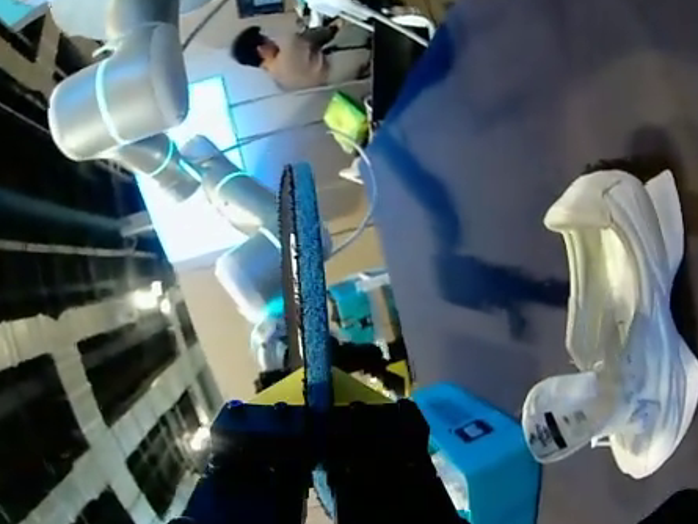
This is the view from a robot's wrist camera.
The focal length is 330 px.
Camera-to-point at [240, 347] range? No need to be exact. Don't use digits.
two hundred thirty-seven centimetres
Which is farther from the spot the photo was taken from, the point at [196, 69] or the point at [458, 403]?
the point at [196, 69]
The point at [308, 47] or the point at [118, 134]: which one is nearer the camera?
the point at [118, 134]
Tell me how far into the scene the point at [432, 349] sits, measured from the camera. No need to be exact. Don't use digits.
eighty-three centimetres
